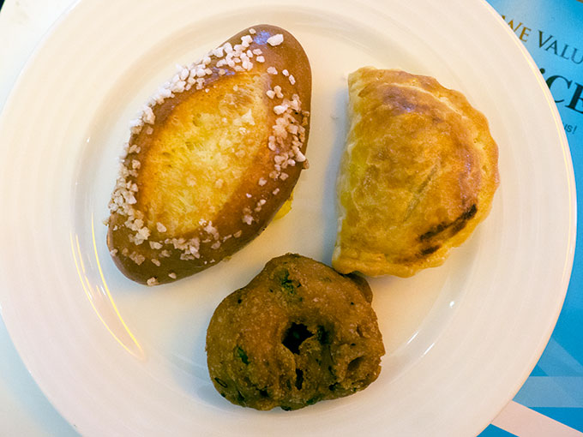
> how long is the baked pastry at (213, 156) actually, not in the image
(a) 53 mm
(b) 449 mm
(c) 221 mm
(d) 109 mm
d
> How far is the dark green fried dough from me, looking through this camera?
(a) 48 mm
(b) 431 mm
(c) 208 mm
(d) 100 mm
c
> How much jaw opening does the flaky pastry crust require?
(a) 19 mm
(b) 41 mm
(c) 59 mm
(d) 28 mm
c
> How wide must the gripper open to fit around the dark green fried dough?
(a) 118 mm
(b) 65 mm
b
